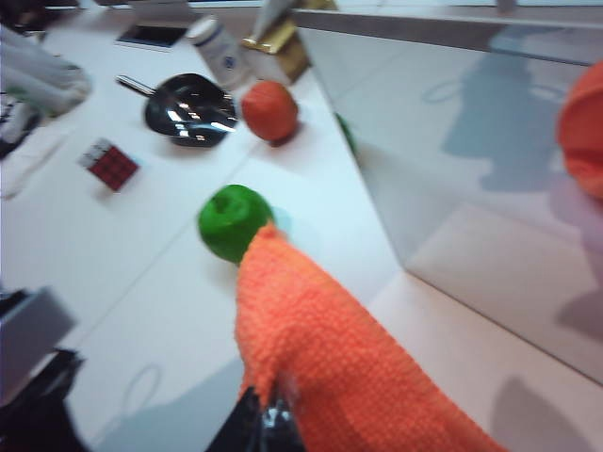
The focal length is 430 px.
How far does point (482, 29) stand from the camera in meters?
0.137

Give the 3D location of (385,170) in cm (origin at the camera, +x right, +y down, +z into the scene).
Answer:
(4.7, -3.2, 25.7)

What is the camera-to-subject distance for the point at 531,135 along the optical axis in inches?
6.10

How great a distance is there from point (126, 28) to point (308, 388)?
4.668 feet

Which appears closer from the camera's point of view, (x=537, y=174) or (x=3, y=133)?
(x=537, y=174)

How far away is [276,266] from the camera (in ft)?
0.397

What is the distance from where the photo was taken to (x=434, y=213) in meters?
0.251

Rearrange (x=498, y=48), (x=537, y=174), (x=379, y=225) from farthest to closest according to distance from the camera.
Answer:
(x=379, y=225)
(x=537, y=174)
(x=498, y=48)

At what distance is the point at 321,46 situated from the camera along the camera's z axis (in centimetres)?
21.3

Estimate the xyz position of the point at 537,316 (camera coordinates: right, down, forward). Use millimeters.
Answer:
(138, 55, 258)

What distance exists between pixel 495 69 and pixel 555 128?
0.093ft

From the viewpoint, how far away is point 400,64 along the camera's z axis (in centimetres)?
17.7

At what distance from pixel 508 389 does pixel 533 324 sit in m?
0.050

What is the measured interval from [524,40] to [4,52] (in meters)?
1.214

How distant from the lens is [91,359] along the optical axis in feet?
1.633

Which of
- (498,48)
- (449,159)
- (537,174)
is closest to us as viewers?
(498,48)

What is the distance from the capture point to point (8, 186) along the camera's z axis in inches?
37.18

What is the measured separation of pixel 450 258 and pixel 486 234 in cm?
6.1

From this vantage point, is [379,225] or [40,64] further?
[40,64]

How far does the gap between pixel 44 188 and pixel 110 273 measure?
0.399 meters

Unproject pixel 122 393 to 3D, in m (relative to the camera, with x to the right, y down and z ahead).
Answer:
(-0.191, 0.175, 0.446)

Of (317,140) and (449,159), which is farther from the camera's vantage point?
(317,140)

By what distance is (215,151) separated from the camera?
635 mm
